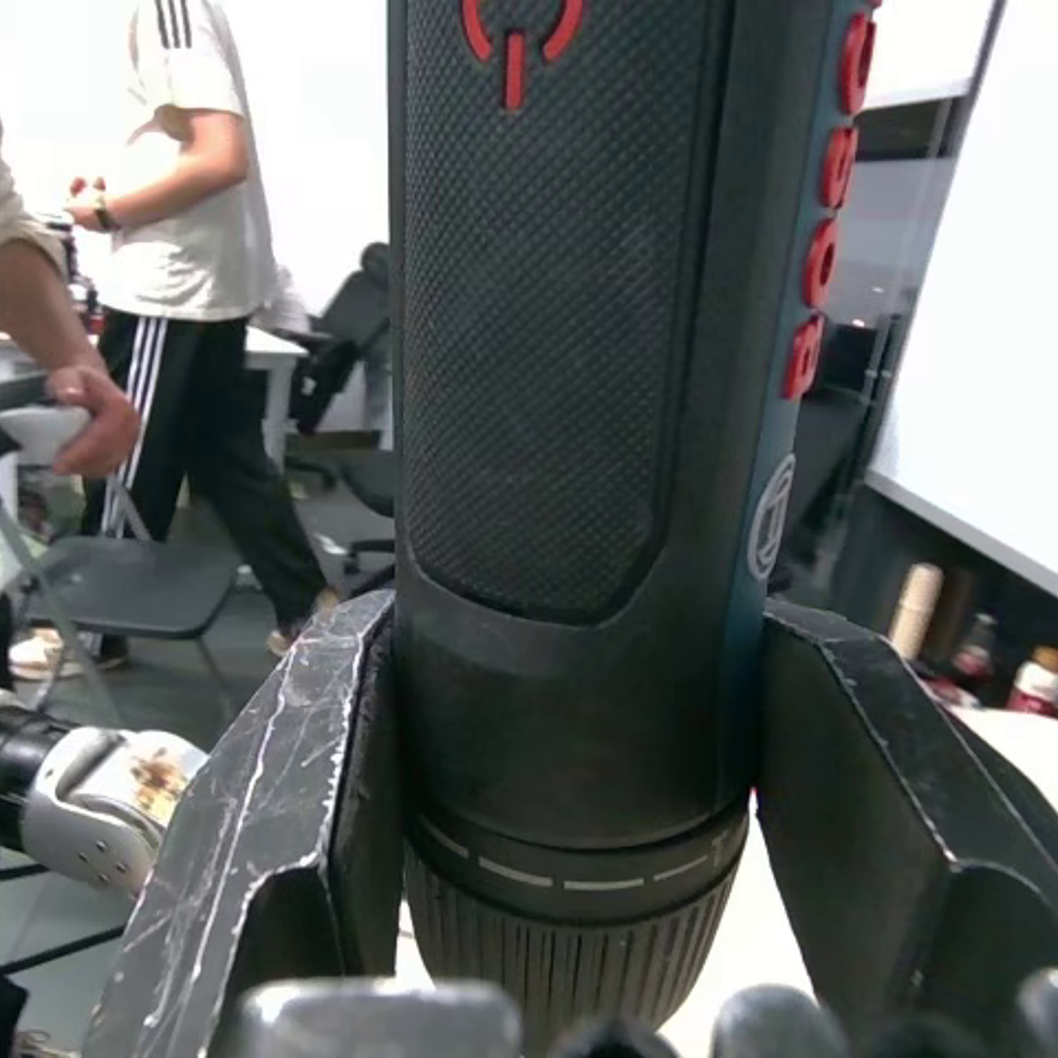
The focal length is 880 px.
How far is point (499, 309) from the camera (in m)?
0.066
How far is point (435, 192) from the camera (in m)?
0.066
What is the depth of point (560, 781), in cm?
7.8
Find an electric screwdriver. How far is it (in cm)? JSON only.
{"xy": [622, 181], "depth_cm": 6.1}
